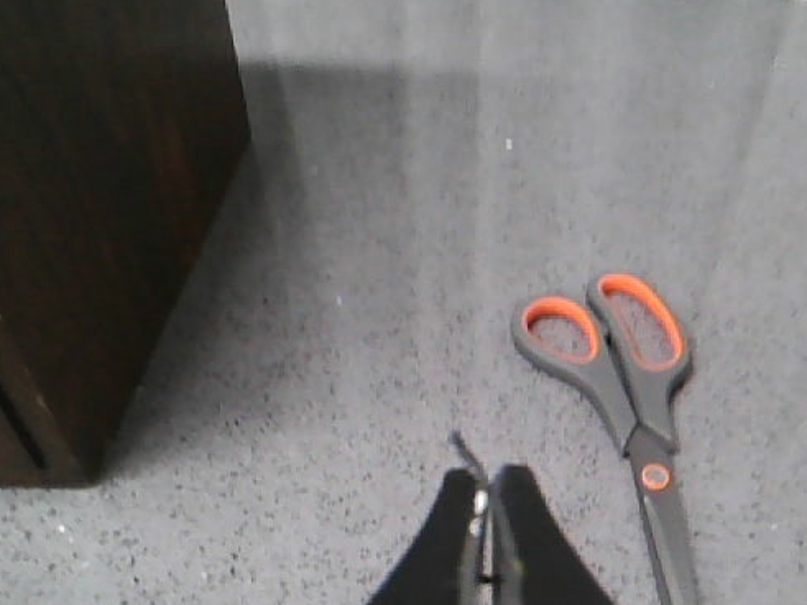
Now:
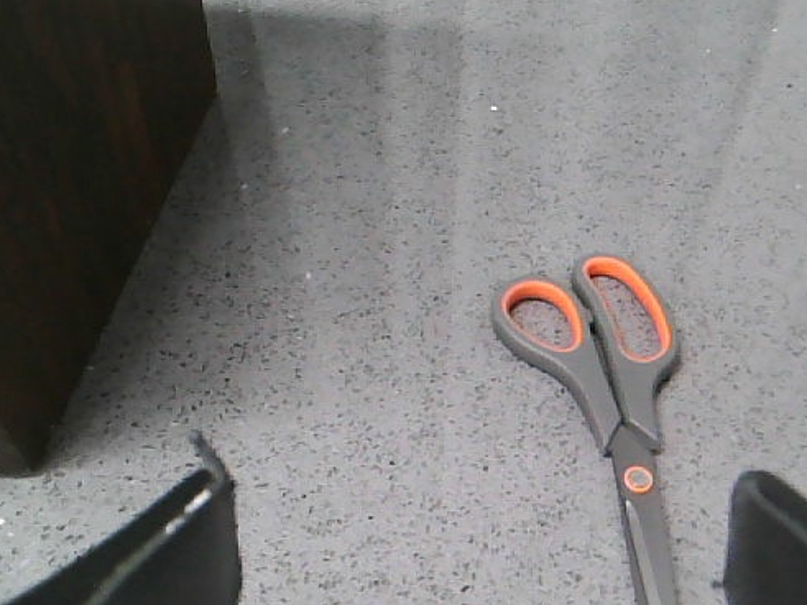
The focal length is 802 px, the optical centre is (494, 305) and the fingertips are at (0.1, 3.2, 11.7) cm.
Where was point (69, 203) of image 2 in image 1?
[122, 239]
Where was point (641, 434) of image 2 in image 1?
[657, 436]
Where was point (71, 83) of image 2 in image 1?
[124, 132]
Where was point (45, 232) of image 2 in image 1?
[101, 265]
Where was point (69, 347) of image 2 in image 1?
[122, 369]
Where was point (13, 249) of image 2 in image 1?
[74, 279]
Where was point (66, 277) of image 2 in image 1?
[119, 305]
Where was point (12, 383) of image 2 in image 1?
[72, 400]
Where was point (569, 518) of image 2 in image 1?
[591, 515]
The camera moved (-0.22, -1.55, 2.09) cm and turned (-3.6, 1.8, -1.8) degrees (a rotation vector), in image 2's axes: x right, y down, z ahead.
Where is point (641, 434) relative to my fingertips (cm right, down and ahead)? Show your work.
Match in image 1: (657, 436)
Lens distortion: small
Corrected for the turn = (657, 436) rotated by (3.6, -1.8, 1.8) degrees = (626, 389)
Parallax in y = 389 - 434 = -45 px
Pixels from centre = 389 - 305 = 84 px
Depth = (focal length * move down - pixels from centre * move ahead) / parallax = (802 * (-1.55) - 84 * 2.09) / (-45) = (-1243.1 - 175.56) / (-45) = -1418.66 / (-45) = 31.5 cm
Right of the camera = (x - centre x) * depth / focal length = (641 - 494) * 31.5 / 802 = 5.8 cm
Down from the camera = (y - centre y) * depth / focal length = (434 - 305) * 31.5 / 802 = 5.1 cm
Offset = (right, down, depth) - fingertips = (5.8, 5.1, 31.5) - (0.1, 3.2, 11.7) = (5.7, 1.9, 19.8) cm
Would closing now pinch that exact spot? no
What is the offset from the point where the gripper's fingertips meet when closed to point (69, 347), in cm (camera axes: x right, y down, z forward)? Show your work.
Match in image 1: (122, 369)
Lens distortion: small
Corrected for the turn = (122, 369) rotated by (3.6, -1.8, 1.8) degrees = (91, 307)
Parallax in y = 307 - 347 = -40 px
Pixels from centre = 307 - 305 = 2 px
Depth = (focal length * move down - pixels from centre * move ahead) / parallax = (802 * (-1.55) - 2 * 2.09) / (-40) = (-1243.1 - 4.18) / (-40) = -1247.28 / (-40) = 31.2 cm
Right of the camera ~ -16.3 cm
Down from the camera ~ 1.6 cm
Offset = (right, down, depth) - fingertips = (-16.3, 1.6, 31.2) - (0.1, 3.2, 11.7) = (-16.4, -1.6, 19.5) cm
Would closing now pinch that exact spot? no
